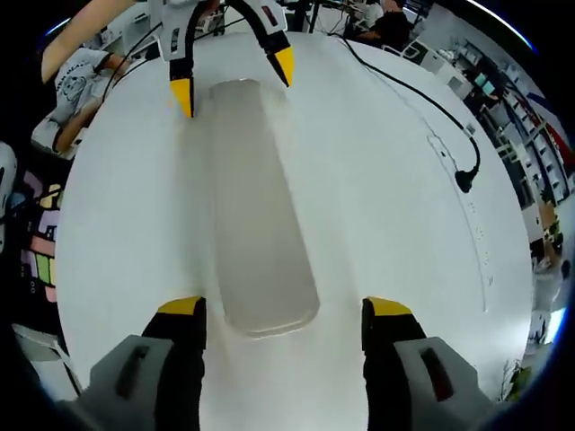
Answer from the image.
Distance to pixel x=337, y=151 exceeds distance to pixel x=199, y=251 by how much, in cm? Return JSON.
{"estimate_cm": 4.8}

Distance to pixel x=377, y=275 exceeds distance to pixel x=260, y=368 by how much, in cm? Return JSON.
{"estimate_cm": 3.5}

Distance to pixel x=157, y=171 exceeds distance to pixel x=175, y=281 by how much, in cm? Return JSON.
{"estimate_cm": 3.1}

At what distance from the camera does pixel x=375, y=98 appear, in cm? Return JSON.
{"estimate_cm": 23.6}

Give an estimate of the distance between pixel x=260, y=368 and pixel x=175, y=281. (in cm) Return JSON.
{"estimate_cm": 9.2}

